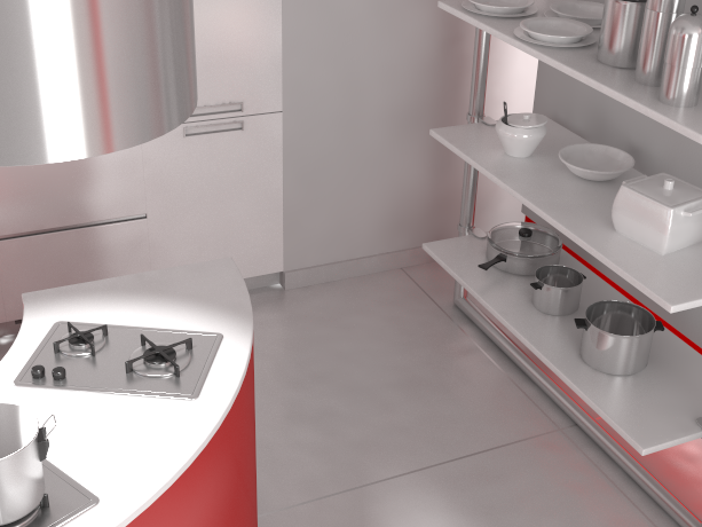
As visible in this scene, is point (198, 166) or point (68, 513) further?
point (198, 166)

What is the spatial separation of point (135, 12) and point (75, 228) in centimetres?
257

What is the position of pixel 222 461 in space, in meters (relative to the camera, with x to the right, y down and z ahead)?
(-0.31, 0.48, 2.47)

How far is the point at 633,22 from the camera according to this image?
9.89ft

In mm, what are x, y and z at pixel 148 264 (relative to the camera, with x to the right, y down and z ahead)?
(-861, 2, 4377)

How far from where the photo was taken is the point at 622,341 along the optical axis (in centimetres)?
335

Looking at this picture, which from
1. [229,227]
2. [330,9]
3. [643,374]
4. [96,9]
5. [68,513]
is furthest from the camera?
[229,227]

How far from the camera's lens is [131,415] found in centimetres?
241

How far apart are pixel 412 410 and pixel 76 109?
95.6 inches

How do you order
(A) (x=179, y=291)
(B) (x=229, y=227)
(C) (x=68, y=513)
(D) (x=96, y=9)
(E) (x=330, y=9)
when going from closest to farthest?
(D) (x=96, y=9) < (C) (x=68, y=513) < (A) (x=179, y=291) < (E) (x=330, y=9) < (B) (x=229, y=227)

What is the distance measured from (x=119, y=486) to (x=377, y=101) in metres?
2.64

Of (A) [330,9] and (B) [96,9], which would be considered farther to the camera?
(A) [330,9]

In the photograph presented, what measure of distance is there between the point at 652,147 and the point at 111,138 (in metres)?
2.42

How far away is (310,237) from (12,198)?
1.31 meters

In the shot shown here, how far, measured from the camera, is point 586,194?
3.49 m

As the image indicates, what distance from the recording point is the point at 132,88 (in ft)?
5.88

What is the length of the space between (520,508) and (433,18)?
2.14m

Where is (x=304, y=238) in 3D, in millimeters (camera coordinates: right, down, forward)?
(-212, -112, 4639)

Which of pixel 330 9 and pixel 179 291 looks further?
pixel 330 9

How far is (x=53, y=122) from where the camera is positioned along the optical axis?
5.68ft

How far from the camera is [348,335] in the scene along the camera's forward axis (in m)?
4.38

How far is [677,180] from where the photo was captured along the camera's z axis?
3.21 meters

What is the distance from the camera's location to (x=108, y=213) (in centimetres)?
420
